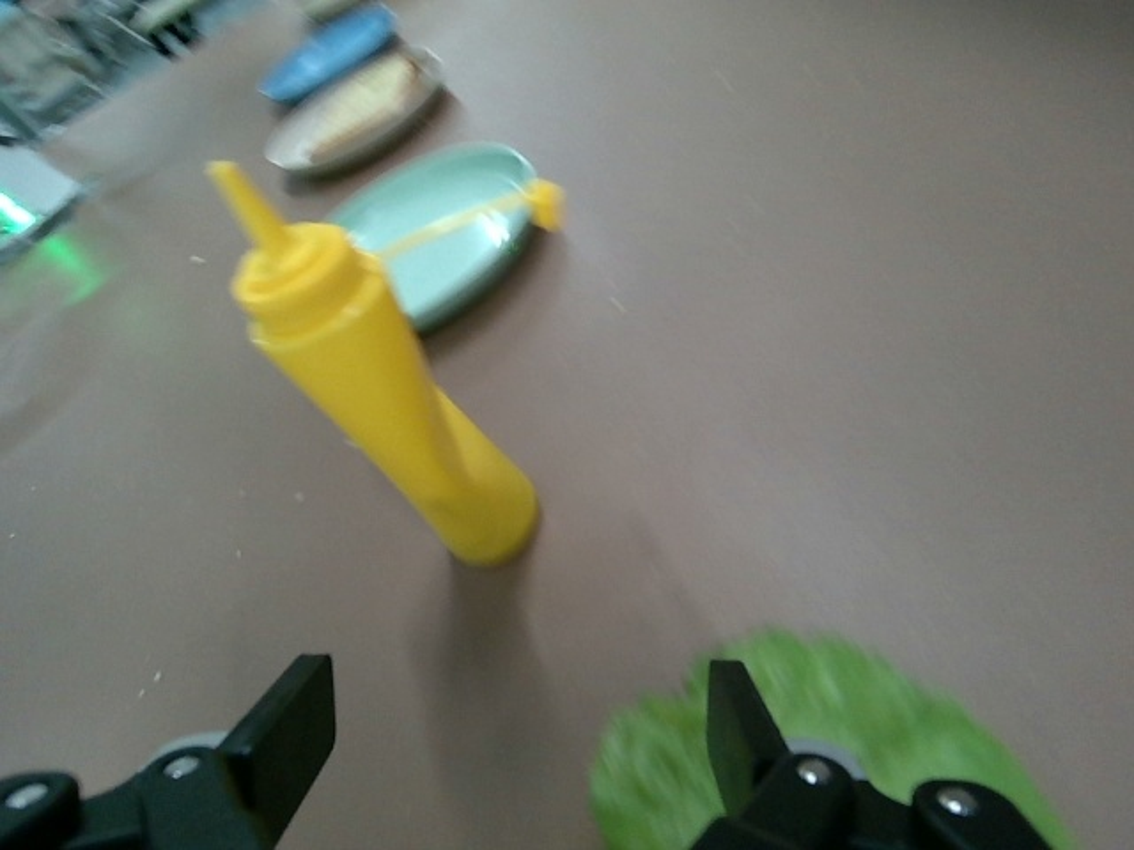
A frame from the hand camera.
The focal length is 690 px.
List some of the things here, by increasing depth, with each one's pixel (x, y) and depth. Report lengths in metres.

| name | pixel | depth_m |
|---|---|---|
| green fuzzy object | [652, 787] | 0.192 |
| yellow squeeze bottle | [325, 309] | 0.199 |
| blue plate | [433, 282] | 0.445 |
| white oval plate | [296, 147] | 0.709 |
| blue plate | [339, 46] | 0.911 |

